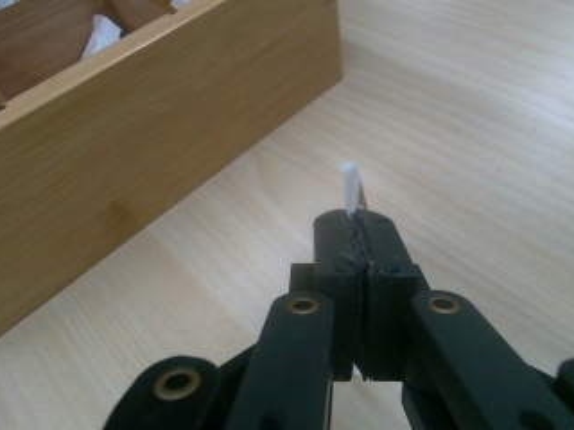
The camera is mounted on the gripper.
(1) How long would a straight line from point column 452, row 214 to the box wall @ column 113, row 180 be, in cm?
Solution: 14.6 cm.
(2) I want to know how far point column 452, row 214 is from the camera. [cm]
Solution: 16.8 cm.
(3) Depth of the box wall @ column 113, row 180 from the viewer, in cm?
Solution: 16.7 cm.
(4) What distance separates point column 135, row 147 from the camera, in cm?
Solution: 16.5 cm.
